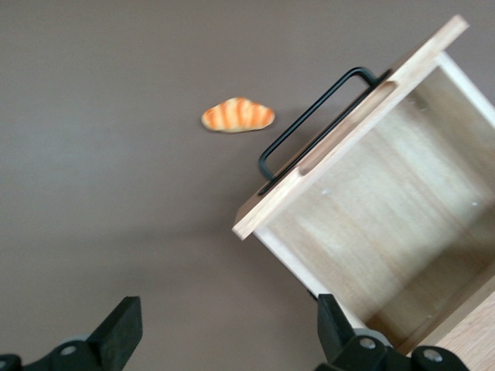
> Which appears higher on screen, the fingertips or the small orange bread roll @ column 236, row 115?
The small orange bread roll @ column 236, row 115
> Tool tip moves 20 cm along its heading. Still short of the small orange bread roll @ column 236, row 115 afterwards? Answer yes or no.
Yes
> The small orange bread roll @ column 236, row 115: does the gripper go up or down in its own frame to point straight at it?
Up
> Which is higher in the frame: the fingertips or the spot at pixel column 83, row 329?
The fingertips
